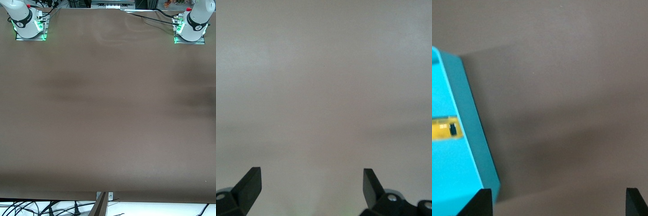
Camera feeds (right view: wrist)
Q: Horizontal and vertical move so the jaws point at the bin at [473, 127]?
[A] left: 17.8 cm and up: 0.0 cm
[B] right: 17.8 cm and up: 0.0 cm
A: [A] left: 17.8 cm and up: 0.0 cm
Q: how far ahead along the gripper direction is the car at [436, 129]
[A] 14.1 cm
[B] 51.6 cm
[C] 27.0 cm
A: [C] 27.0 cm
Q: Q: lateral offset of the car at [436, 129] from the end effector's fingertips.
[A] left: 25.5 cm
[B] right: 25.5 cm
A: [A] left: 25.5 cm
